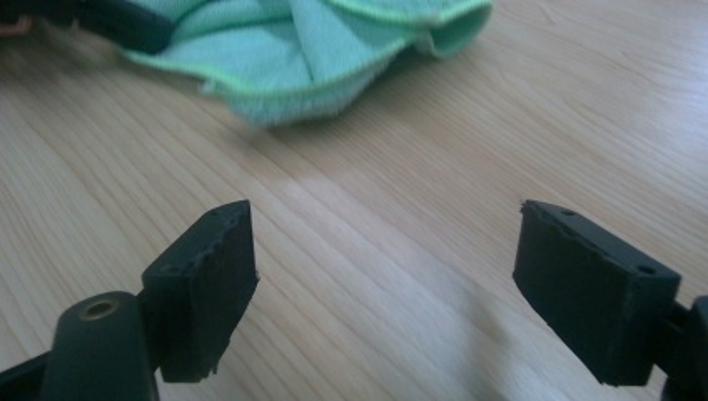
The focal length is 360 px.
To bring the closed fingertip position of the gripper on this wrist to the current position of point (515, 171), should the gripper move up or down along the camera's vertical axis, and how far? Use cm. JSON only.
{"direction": "up", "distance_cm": 1.9}

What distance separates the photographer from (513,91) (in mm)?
174

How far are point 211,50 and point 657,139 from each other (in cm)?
21.6

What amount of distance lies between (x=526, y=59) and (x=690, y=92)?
0.236 feet

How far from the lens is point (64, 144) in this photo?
18.0 cm

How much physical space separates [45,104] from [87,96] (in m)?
0.02

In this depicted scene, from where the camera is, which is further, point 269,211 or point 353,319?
point 269,211

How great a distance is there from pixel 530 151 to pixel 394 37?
0.08m

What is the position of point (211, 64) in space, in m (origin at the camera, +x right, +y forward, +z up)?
(-0.074, 0.188, 0.070)

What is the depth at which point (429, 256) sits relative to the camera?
13.4cm

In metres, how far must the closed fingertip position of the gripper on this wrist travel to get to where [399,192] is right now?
0.04

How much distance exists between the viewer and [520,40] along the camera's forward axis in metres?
0.19

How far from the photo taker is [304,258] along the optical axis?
0.453ft

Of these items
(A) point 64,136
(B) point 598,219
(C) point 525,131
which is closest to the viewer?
(B) point 598,219

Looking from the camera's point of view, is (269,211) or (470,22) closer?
(269,211)

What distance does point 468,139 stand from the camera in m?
0.16

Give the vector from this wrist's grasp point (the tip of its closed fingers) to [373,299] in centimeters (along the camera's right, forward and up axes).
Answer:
(-0.2, 1.5, -2.9)

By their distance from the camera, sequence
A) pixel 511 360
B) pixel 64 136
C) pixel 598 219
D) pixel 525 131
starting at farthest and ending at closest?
pixel 64 136 → pixel 525 131 → pixel 598 219 → pixel 511 360

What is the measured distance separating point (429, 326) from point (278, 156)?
0.317 ft

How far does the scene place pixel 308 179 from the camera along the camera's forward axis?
15.7cm

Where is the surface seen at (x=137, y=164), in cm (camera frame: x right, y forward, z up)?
(-10.1, 16.9, 1.7)

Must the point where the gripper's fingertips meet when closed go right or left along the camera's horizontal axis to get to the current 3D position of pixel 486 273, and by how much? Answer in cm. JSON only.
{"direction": "right", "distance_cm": 3.9}

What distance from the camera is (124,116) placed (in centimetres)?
18.7

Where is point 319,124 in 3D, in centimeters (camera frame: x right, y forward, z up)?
(-1.6, 17.3, 3.6)

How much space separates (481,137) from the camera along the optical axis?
161 millimetres

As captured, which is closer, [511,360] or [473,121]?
[511,360]

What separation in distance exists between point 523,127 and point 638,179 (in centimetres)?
4.8
